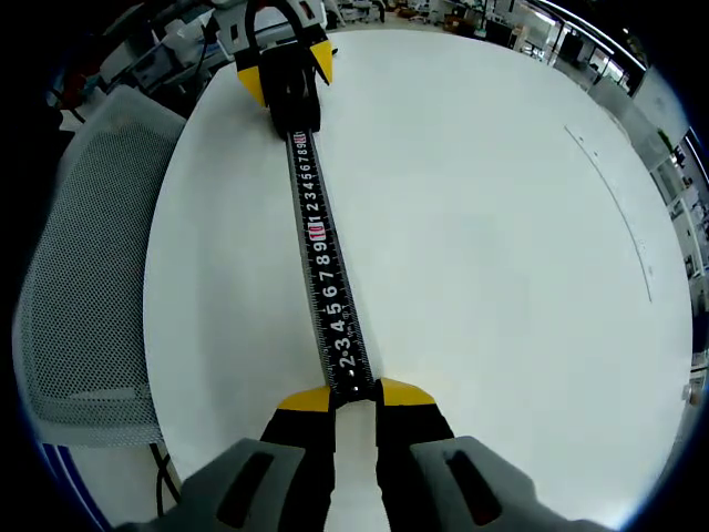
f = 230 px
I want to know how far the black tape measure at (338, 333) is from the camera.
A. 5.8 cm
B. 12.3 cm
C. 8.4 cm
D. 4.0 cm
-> B
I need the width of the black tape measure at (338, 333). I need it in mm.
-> 24 mm
